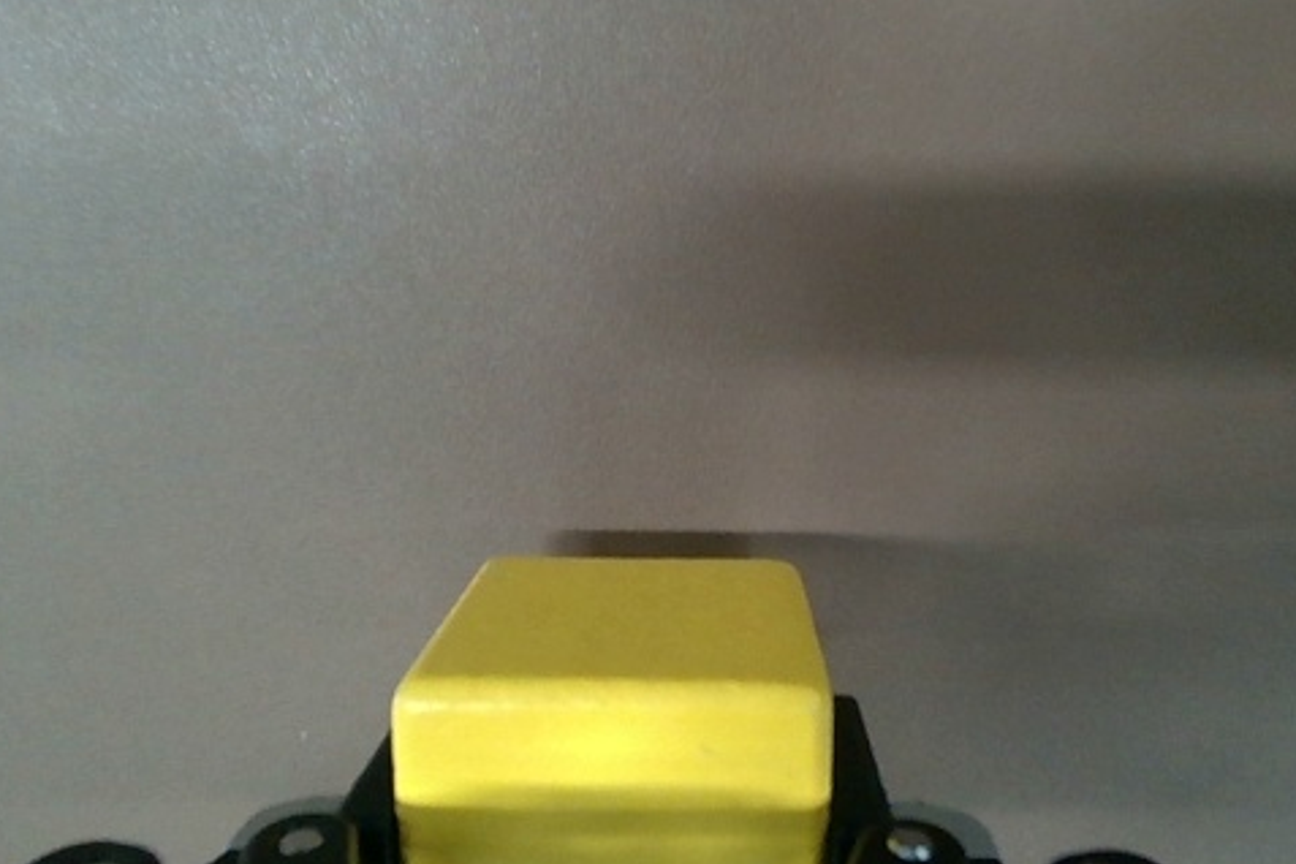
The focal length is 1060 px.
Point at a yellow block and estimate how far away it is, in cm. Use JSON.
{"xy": [609, 726], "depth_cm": 11.9}
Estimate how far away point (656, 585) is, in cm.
15.5
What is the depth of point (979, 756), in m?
0.193
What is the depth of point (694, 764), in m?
0.119
